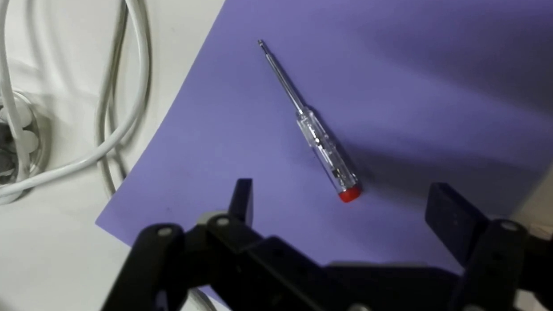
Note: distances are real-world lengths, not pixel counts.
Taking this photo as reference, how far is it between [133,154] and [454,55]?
0.266 meters

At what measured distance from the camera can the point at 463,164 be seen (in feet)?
0.726

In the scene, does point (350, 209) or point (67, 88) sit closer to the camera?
point (350, 209)

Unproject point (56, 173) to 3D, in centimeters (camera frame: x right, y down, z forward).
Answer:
(-20.0, 1.6, 30.0)

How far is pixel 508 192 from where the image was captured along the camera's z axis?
21.5 cm

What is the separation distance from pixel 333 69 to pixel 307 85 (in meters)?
0.022

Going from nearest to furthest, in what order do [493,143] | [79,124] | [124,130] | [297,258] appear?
[297,258] → [493,143] → [124,130] → [79,124]

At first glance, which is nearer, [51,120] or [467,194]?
[467,194]

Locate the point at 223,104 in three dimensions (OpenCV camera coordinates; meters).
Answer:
(-0.043, -0.042, 0.264)

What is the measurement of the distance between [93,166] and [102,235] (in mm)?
65

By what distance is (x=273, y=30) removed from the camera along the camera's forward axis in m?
0.251

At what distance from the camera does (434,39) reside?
8.73 inches

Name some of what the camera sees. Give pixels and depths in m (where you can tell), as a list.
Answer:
- screwdriver (326, 149): 0.239 m
- clear container (23, 145)

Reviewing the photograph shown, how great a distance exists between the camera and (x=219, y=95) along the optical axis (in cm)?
26.5

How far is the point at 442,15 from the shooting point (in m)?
0.220

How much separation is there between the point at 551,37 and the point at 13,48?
446 mm

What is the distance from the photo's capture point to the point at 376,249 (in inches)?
9.47

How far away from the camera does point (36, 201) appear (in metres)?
0.327
